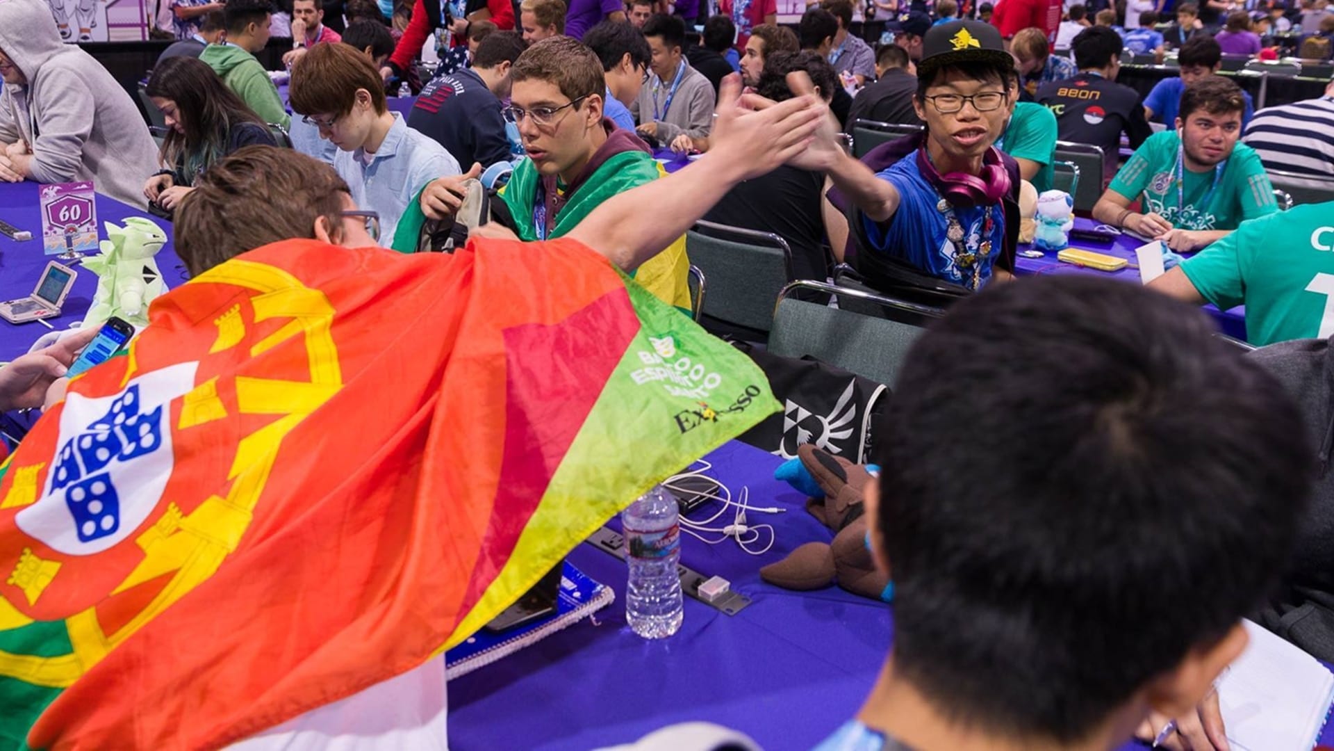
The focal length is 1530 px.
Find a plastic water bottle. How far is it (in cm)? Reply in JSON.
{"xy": [652, 564], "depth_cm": 182.3}
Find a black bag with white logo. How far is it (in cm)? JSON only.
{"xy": [817, 407], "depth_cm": 248.6}
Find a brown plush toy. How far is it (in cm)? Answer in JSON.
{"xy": [843, 527], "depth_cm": 194.3}
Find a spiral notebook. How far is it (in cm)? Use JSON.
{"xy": [527, 635], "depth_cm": 178.0}
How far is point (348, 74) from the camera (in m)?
3.176
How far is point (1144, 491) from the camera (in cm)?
104.3
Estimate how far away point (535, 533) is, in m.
1.614
